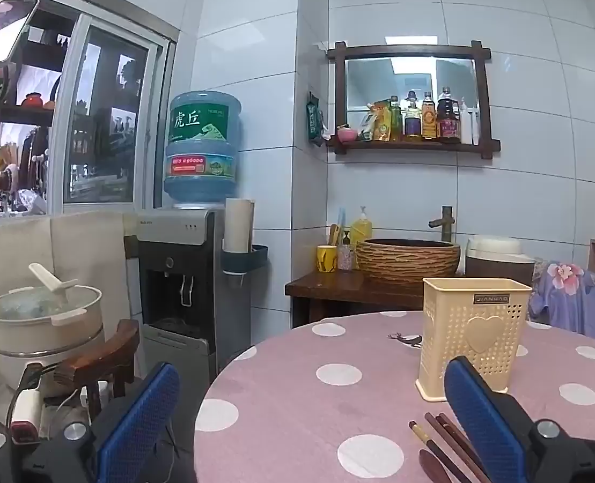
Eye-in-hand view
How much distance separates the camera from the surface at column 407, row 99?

About 130.0 cm.

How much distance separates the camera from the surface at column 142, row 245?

About 105.7 cm.

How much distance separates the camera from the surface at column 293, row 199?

About 117.6 cm.

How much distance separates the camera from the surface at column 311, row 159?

About 133.3 cm.

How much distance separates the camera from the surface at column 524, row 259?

About 81.3 cm.

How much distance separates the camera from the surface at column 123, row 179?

About 109.0 cm.

